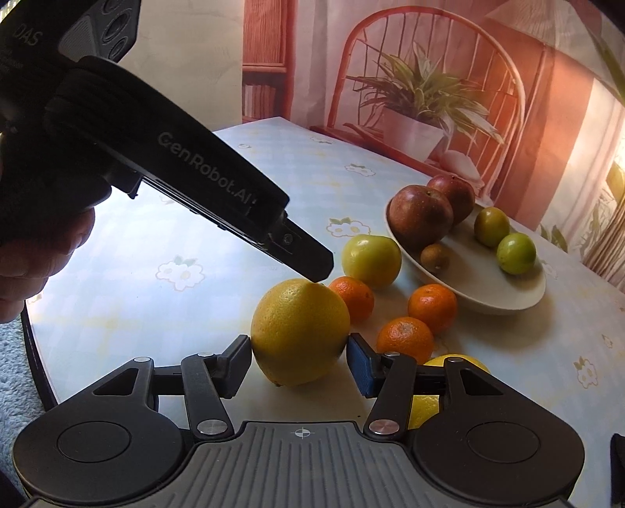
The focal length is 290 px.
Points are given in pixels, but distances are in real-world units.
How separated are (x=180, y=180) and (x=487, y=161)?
0.586 m

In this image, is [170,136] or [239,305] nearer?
[170,136]

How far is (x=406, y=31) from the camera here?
0.398m

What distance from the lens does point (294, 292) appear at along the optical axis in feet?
0.431

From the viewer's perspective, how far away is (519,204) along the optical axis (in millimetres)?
459

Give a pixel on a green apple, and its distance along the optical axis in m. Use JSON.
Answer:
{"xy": [371, 260], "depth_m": 0.218}

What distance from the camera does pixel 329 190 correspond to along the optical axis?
0.365 metres

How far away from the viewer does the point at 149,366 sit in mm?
80

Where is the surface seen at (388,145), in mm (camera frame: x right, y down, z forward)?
(201, -281, 587)

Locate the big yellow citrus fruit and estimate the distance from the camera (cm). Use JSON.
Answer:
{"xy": [301, 332], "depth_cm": 12.5}

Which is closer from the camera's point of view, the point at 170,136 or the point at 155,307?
the point at 170,136

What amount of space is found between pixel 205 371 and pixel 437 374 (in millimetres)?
74

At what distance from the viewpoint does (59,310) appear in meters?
0.199

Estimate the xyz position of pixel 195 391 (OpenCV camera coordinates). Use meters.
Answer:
(-0.028, 0.032, 0.072)

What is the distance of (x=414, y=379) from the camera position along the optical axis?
8.0 centimetres

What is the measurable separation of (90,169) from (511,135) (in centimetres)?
60.7

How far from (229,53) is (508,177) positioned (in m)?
0.948

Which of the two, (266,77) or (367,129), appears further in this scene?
(266,77)

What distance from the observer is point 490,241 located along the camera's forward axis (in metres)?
0.288
